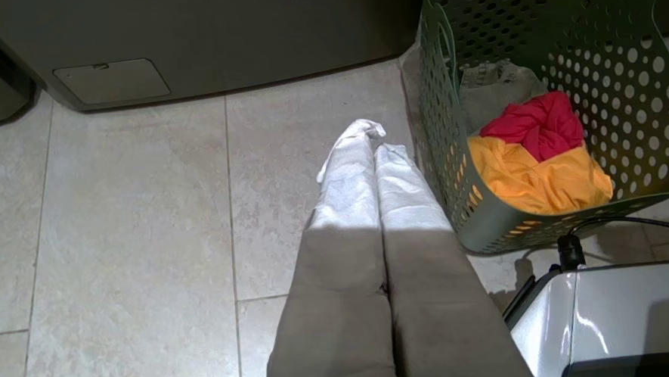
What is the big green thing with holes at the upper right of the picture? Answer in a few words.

A plastic laundry basket

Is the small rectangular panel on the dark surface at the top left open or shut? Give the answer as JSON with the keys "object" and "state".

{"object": "small rectangular panel", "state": "shut"}

closer one? the basket at [598, 51] / point [134, 182]
Answer in a sentence.

Of the two, the basket at [598, 51] and point [134, 182], the one nearest the camera is the basket at [598, 51].

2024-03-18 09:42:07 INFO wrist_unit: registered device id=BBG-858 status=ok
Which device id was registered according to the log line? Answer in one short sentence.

The registered device id is BBG-858.

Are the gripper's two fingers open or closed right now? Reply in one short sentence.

The gripper is closed, with its two fingers together.

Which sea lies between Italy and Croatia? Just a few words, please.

The Adriatic Sea

